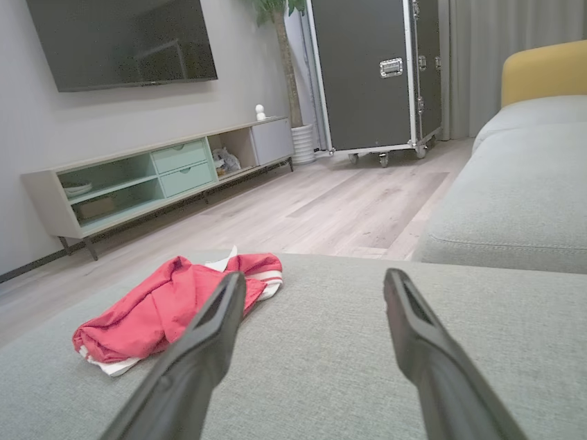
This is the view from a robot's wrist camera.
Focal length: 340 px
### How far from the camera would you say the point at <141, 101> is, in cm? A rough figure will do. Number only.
239

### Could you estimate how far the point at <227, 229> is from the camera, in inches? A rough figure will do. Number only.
77

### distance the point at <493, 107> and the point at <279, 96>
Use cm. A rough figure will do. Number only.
201

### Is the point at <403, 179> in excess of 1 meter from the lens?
Yes

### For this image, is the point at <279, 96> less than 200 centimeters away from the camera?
No

